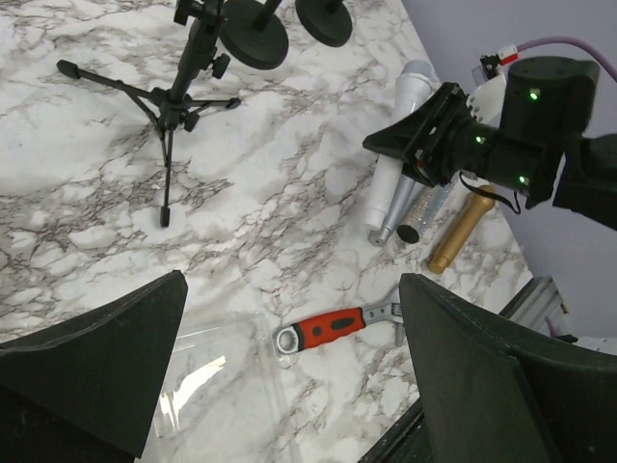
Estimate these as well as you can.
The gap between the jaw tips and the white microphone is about 16.1 inches.
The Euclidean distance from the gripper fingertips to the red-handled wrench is 12.9 inches.
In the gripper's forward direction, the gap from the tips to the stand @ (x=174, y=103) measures 10.3 inches.
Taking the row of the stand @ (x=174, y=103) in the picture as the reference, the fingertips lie below it.
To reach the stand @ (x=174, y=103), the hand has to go left.
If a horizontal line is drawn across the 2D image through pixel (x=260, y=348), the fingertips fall above it.
